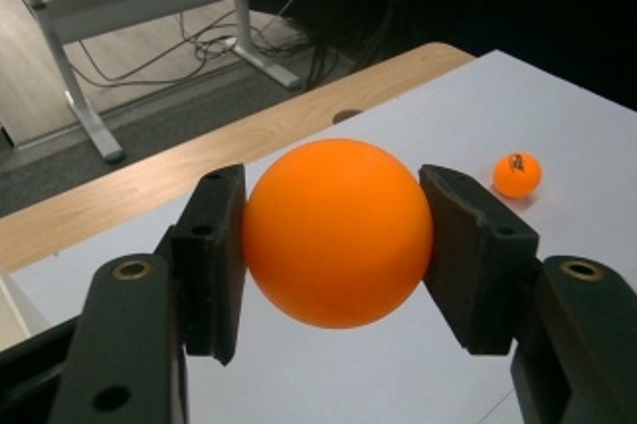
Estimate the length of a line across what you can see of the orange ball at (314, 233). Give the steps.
True span ≈ 4.4 cm
Edges: (244, 233), (432, 233)
Apparent span = 432 - 244 = 188 px
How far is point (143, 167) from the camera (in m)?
0.467
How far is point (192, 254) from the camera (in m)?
0.080
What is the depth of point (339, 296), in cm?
9.5
